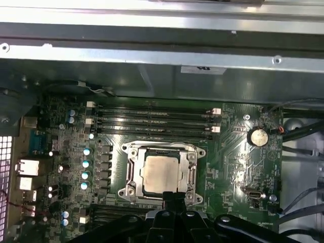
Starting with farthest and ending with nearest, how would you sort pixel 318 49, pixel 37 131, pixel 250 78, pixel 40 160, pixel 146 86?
pixel 37 131 → pixel 40 160 → pixel 146 86 → pixel 250 78 → pixel 318 49

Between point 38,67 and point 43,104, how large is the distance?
4.29 inches

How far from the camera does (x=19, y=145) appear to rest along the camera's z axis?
0.740 ft

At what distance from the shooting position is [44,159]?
0.233 m

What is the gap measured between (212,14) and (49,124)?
0.262 meters

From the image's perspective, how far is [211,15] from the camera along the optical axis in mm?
276

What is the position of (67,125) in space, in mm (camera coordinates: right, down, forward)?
(-117, 2, 253)

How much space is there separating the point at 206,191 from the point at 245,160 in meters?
0.060

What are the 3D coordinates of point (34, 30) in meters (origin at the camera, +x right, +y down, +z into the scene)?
(-0.065, -0.048, 0.103)

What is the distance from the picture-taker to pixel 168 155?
0.239 metres

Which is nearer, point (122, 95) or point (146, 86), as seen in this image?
point (146, 86)

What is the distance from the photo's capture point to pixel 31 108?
239mm

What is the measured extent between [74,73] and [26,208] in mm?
176

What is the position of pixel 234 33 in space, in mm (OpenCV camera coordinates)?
(36, -44, 97)

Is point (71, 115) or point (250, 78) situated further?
point (71, 115)

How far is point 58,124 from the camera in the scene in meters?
0.253

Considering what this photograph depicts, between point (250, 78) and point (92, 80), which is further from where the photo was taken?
point (92, 80)

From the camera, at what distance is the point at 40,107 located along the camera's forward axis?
9.87 inches

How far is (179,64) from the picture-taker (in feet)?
0.326

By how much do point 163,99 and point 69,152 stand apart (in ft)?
0.446

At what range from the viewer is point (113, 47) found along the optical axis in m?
0.101

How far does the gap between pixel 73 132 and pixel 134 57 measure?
184 millimetres

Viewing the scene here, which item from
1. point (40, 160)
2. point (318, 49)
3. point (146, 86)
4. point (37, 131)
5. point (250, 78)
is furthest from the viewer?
point (37, 131)
